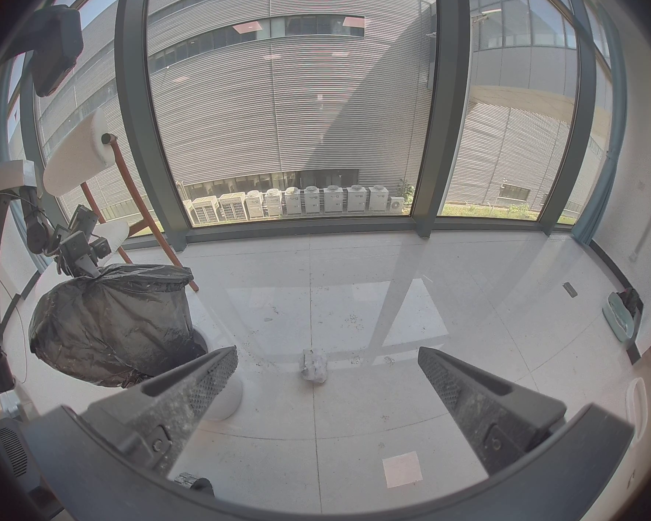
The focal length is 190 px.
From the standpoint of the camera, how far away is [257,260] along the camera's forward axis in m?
0.93

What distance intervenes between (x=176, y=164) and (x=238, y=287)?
2.557 feet

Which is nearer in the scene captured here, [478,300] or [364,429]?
[364,429]

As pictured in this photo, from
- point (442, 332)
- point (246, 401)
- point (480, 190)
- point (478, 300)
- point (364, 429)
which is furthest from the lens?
point (480, 190)

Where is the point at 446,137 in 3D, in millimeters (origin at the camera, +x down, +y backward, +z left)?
(-557, -685, -548)

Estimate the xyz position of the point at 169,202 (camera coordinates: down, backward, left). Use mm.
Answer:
(-320, -860, 868)

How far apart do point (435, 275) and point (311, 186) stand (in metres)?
0.77

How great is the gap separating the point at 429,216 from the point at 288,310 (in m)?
0.87

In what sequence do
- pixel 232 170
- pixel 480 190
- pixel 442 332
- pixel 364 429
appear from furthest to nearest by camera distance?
pixel 480 190, pixel 232 170, pixel 442 332, pixel 364 429

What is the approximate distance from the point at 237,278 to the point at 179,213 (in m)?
0.59

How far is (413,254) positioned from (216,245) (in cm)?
110.0

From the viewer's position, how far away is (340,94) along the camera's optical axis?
69.7cm

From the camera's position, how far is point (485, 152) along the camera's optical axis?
2.787 ft

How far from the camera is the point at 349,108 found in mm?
742

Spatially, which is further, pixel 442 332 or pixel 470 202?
pixel 470 202

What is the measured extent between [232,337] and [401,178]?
111.9 cm

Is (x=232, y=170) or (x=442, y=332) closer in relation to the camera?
(x=442, y=332)

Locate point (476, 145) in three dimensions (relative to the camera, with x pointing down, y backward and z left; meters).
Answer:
(-0.673, -0.828, -0.888)

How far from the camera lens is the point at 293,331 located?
0.65 m

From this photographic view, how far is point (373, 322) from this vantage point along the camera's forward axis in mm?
671

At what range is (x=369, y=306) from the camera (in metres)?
0.72

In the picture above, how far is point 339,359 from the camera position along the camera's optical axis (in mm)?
575

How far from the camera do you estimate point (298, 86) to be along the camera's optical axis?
66.3cm
